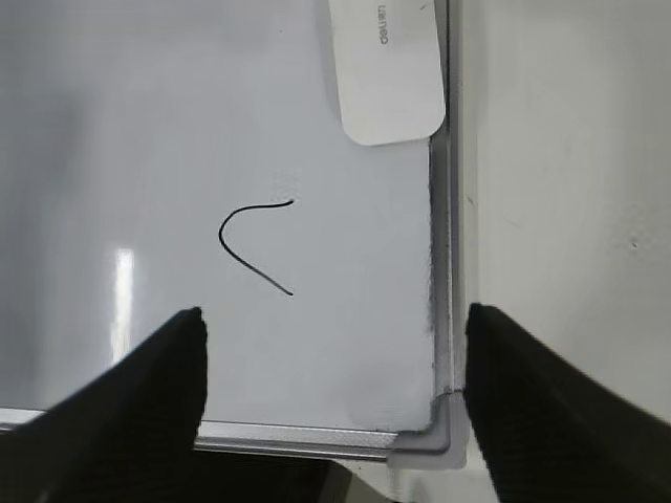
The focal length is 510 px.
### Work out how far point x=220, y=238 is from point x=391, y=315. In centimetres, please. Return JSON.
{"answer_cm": 12.4}

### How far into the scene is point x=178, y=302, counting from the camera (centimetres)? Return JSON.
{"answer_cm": 34.8}

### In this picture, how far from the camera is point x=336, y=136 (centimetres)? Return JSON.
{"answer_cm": 33.1}

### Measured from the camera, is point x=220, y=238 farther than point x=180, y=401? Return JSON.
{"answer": true}

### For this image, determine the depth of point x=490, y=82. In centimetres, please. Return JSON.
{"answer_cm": 32.1}

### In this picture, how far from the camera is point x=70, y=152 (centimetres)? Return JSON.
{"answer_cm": 36.6}

